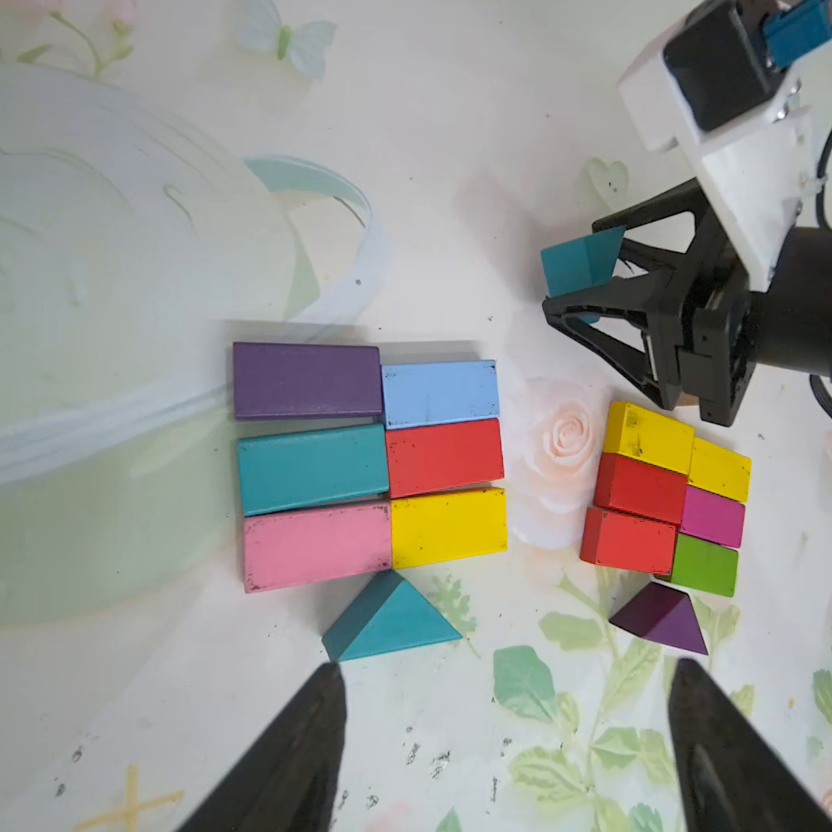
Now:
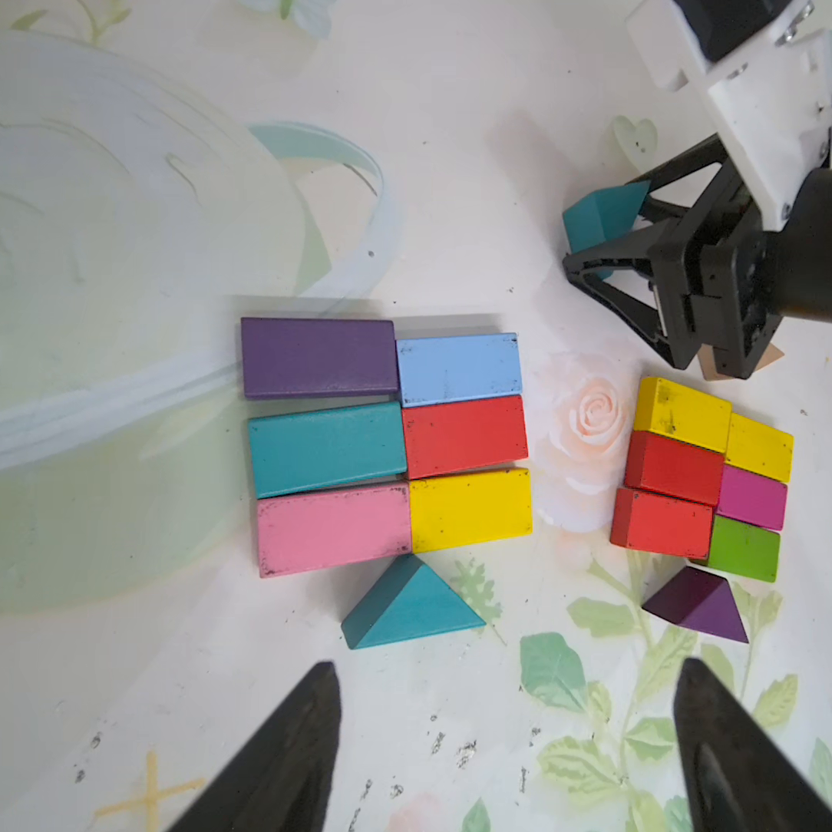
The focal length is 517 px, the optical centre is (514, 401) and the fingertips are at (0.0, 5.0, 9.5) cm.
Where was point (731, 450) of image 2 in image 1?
[693, 472]
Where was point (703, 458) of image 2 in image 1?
[668, 479]
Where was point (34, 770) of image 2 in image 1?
[15, 785]
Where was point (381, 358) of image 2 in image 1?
[367, 382]
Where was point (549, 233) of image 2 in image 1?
[527, 266]
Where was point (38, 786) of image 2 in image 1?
[19, 800]
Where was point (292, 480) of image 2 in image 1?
[278, 499]
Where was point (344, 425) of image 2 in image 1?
[330, 446]
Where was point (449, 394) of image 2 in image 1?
[430, 417]
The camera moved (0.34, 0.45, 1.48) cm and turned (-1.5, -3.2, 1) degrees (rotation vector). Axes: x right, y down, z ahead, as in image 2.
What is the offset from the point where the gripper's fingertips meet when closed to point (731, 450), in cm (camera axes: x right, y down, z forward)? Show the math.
In image 1: (693, 472)
Lens distortion: small
Without the rotation = (693, 472) rotated by (1.5, 3.2, -1) degrees = (726, 456)
Shift in y = 456 − 450 = 6 px, too small to triangulate
Depth by eye ≈ 31.4 cm
Right of the camera ≈ 13.2 cm
Down from the camera ≈ 2.8 cm
From the fingertips = (right, down, depth) − fingertips = (13.2, 2.8, 31.4) − (0.0, 5.0, 9.5) = (13.2, -2.2, 21.9) cm
Between the fingers? no
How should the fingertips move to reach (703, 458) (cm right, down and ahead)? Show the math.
In image 1: (668, 479)
Lens distortion: small
Without the rotation = (668, 479) rotated by (1.5, 3.2, -1) degrees = (701, 464)
Shift in y = 464 − 458 = 6 px, too small to triangulate
Depth by eye ≈ 30.4 cm
Right of the camera ≈ 11.2 cm
Down from the camera ≈ 3.1 cm
From the fingertips = (right, down, depth) − fingertips = (11.2, 3.1, 30.4) − (0.0, 5.0, 9.5) = (11.2, -1.9, 20.9) cm
Between the fingers? no
